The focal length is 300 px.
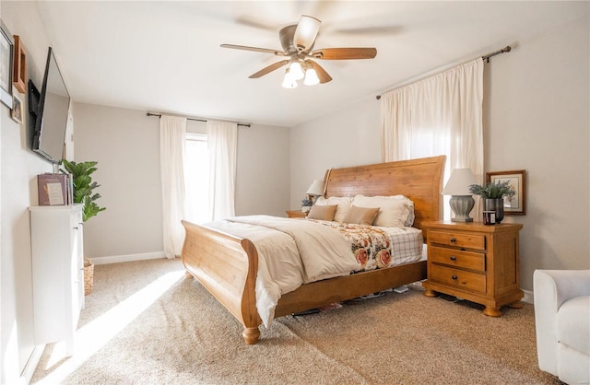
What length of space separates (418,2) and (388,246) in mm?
2141

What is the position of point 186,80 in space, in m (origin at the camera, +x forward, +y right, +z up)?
(3.82, -1.37, 1.41)

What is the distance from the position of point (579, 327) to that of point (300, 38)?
245 cm

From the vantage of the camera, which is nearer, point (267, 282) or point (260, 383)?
point (260, 383)

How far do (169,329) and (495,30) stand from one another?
3.83m

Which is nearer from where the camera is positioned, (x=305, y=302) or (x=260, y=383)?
(x=260, y=383)

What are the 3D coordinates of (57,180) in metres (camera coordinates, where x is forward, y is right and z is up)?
(2.22, -1.74, 0.08)

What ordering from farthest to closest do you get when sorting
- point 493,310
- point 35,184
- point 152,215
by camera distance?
1. point 152,215
2. point 493,310
3. point 35,184

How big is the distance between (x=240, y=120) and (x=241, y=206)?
1.70m

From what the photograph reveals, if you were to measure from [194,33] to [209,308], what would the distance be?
2525mm

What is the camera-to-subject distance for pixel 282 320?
2.55 metres

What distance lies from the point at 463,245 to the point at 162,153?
466 cm

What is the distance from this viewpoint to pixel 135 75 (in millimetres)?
3646

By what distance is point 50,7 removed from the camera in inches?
91.8

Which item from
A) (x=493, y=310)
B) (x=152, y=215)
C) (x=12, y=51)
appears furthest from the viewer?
(x=152, y=215)

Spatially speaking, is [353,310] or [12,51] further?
[353,310]

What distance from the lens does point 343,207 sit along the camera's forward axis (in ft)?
13.7

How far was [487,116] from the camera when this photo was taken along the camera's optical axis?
319 centimetres

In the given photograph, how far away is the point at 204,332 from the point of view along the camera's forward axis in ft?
7.79

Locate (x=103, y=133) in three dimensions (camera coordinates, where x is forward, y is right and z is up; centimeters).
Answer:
(484, -306, 95)

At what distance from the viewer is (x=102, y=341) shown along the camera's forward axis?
7.45ft

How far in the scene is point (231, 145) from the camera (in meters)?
5.84

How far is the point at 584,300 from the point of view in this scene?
161 cm
